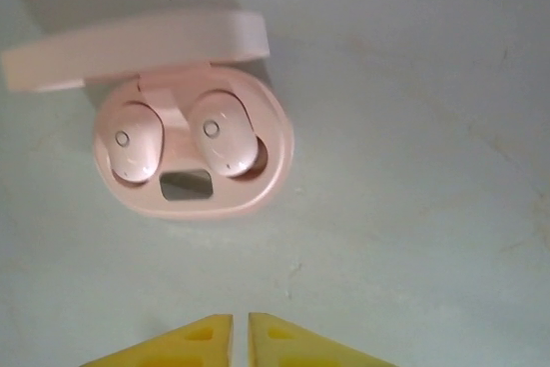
[request] If the pale pink earbud near (x=223, y=132) is tapped gently on its left side as the camera sees it, so it shifts a bit, are the lid and the pale pink earbud near (x=223, y=132) closer together or further apart afterwards?
[reply] Further apart
[request] After turning the image 90 degrees counterclockwise, is the lid above or below the pale pink earbud near (x=223, y=132)?
[reply] Below
